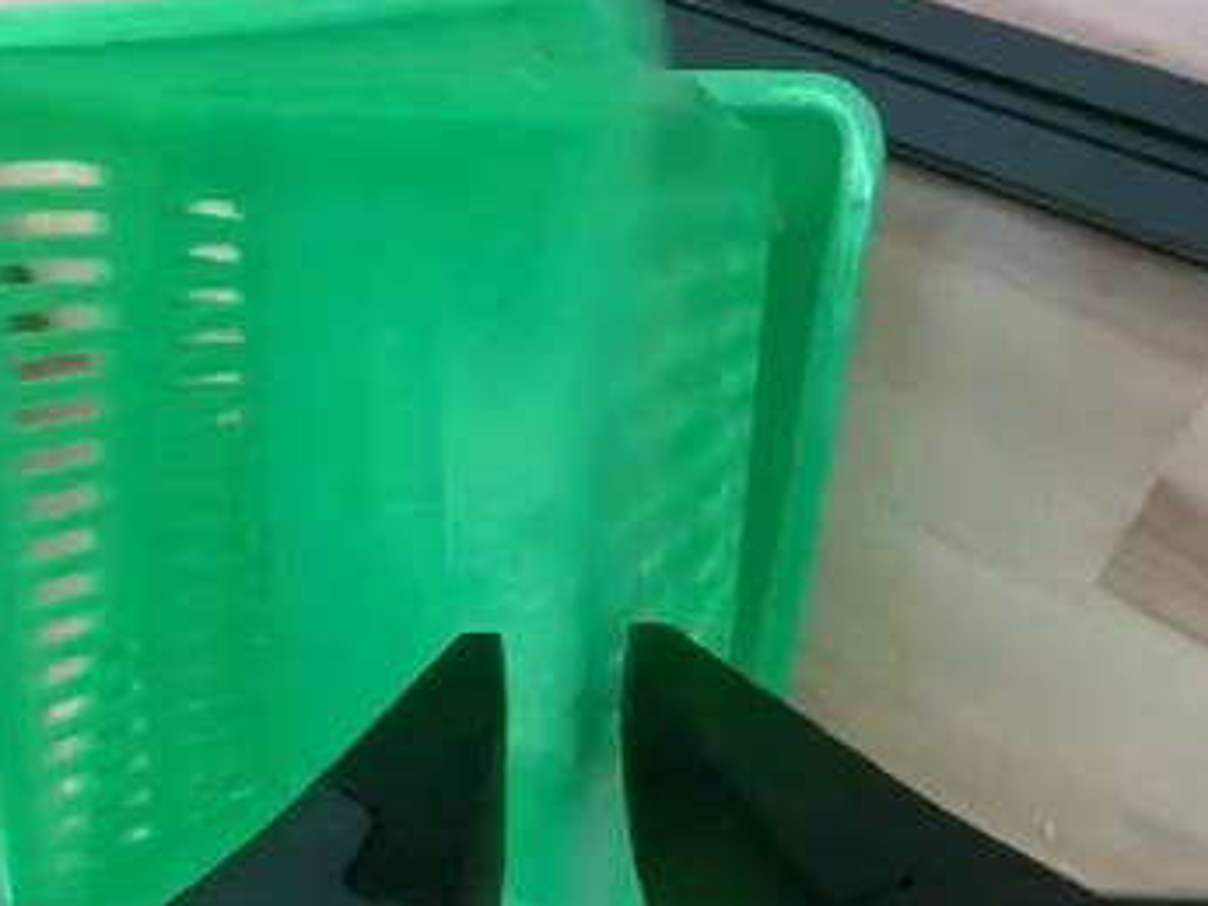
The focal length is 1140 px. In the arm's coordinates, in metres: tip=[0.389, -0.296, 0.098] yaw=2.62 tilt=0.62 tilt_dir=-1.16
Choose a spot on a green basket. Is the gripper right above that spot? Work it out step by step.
Green basket: pixel (267, 372)
Going straight down, the gripper lands at: (725, 620)
Offset right in the image ≈ -0.081 m
Offset up in the image ≈ 0.037 m
Image right, in the arm's axes = (cos(yaw), sin(yaw)) = (cos(2.62), sin(2.62)) = (-0.867, 0.498)
Image up, in the arm's axes = (-sin(yaw), cos(yaw)) = (-0.498, -0.867)
Move = offset right × image right + offset up × image up = -0.081 × (-0.867, 0.498) + 0.037 × (-0.498, -0.867) = (0.052, -0.072) m
Goal = tip + move = (0.389, -0.296) + (0.052, -0.072) = (0.441, -0.368) m
Distance to move = √(0.052² + (-0.072)²) = 0.089 m
Lined up (within 0.02 m)? 0.089 ≥ 0.02, so no
